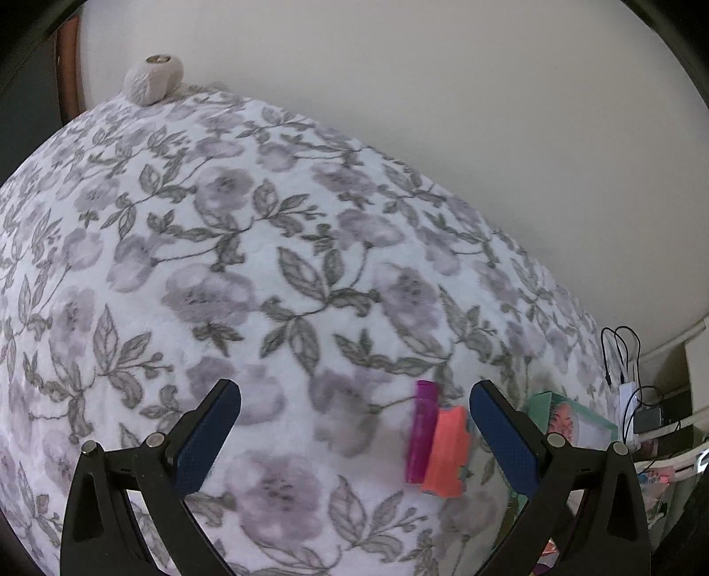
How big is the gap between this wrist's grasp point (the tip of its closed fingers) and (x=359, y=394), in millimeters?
69

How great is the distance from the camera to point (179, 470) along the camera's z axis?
54 mm

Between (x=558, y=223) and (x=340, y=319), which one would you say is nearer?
(x=340, y=319)

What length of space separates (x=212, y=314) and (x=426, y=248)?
0.705 ft

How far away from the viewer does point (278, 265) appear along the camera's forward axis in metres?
0.218

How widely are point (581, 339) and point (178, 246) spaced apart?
53.9 cm

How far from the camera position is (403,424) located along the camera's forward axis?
191 millimetres

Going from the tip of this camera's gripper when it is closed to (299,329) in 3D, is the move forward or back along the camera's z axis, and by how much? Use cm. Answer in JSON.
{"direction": "forward", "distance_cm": 6.9}

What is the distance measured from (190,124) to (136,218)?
188 mm

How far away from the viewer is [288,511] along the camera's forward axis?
0.140 metres

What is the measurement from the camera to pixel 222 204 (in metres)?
0.229

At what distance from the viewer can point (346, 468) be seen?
0.165m

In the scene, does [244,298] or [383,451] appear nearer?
[383,451]

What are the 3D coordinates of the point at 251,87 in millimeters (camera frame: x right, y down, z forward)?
(-182, -388, 347)

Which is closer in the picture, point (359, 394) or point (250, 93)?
point (359, 394)

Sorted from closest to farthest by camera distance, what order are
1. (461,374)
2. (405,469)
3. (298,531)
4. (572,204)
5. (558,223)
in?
(298,531), (405,469), (461,374), (572,204), (558,223)

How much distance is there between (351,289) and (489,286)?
168 millimetres

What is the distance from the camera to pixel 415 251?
0.887ft

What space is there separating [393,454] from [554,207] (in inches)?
15.68

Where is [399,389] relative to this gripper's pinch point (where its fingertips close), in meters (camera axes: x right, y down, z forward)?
(0.036, 0.031, 0.072)

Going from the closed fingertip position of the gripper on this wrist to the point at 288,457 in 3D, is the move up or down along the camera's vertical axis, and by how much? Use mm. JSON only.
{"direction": "down", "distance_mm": 67}

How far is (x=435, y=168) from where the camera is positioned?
355 millimetres

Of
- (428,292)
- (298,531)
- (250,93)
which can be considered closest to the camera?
(298,531)

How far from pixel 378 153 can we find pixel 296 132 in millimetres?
120

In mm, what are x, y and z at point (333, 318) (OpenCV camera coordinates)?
(-16, 11, 212)

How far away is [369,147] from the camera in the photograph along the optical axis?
343 millimetres

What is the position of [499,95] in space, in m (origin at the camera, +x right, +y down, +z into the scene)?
(0.190, -0.272, 0.236)
